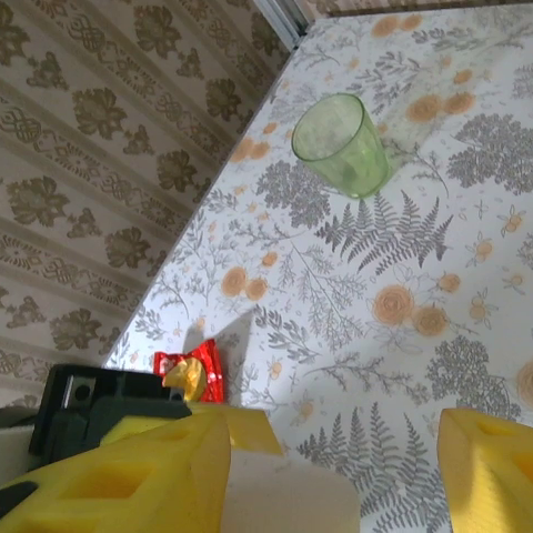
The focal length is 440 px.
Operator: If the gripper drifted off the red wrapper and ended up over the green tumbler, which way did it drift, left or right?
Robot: Right.
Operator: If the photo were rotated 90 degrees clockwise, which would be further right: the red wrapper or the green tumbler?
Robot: The green tumbler.
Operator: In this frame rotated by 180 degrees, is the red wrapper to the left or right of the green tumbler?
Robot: Right.
